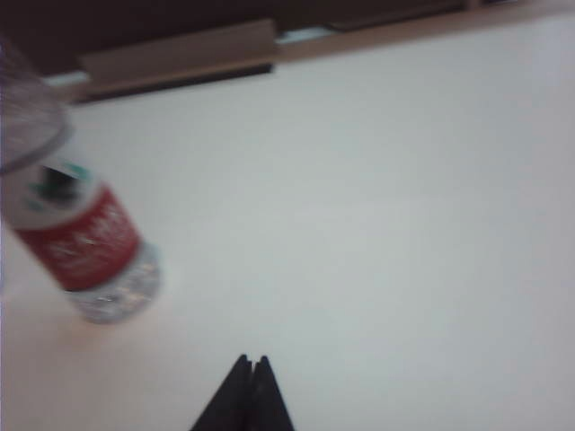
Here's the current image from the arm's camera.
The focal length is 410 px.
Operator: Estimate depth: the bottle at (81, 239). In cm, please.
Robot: 24.6 cm.
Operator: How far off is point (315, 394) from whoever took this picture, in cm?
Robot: 21.5 cm.
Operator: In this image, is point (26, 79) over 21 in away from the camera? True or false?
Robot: False.
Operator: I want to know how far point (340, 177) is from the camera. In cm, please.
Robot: 36.8 cm.
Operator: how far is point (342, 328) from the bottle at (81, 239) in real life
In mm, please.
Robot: 165 mm.
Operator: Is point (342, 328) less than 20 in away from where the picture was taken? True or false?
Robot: True.
